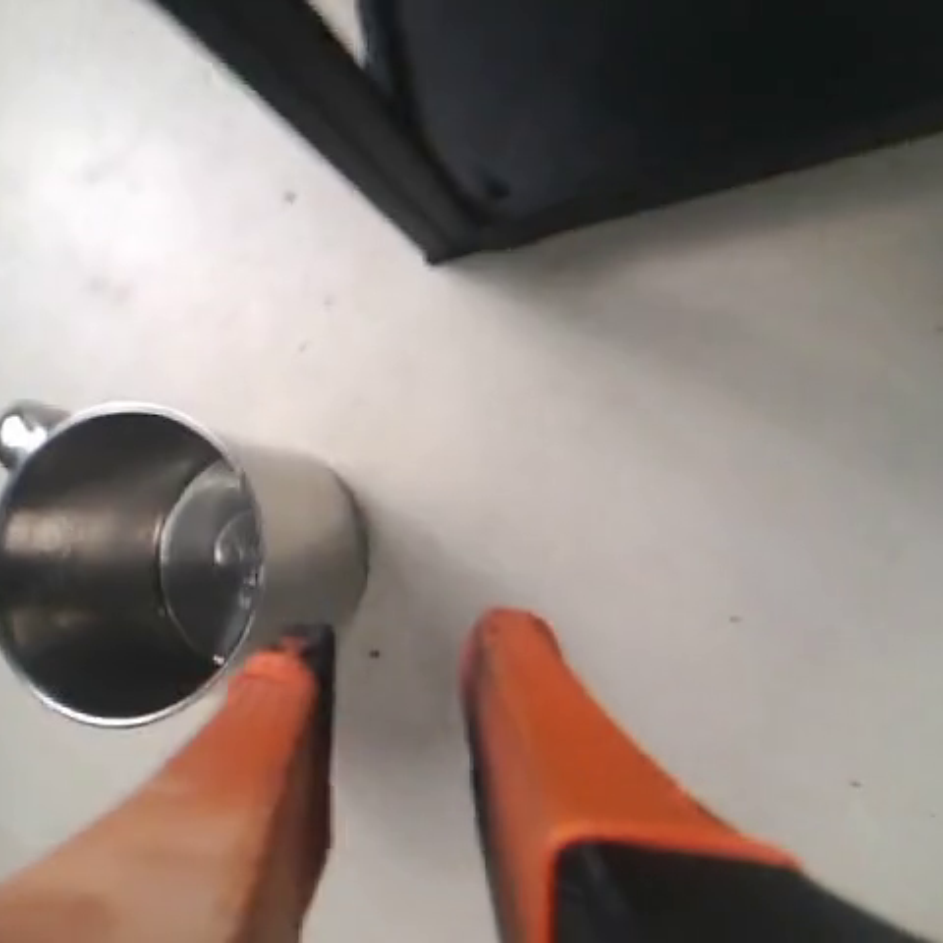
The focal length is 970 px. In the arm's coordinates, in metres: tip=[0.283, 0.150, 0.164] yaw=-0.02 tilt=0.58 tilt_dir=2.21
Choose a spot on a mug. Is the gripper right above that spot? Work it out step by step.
Mug: at (152, 556)
Going straight down, the gripper lands at: (622, 595)
Error right in the picture: about -0.150 m
Error up in the picture: about 0.007 m
Picture right, in the arm's axes = (cos(yaw), sin(yaw)) = (cos(-0.02), sin(-0.02)) = (1.000, -0.020)
Picture up, in the arm's axes = (-sin(yaw), cos(yaw)) = (0.020, 1.000)
Move = error right * picture right + error up * picture up = -0.150 * (1.000, -0.020) + 0.007 * (0.020, 1.000) = (-0.150, 0.010) m
Target = tip + move = (0.283, 0.150) + (-0.150, 0.010) = (0.133, 0.160) m
Distance to move = sqrt((-0.150)^2 + 0.010^2) = 0.150 m
Lined up (within 0.02 m)? 0.150 >= 0.02, so no
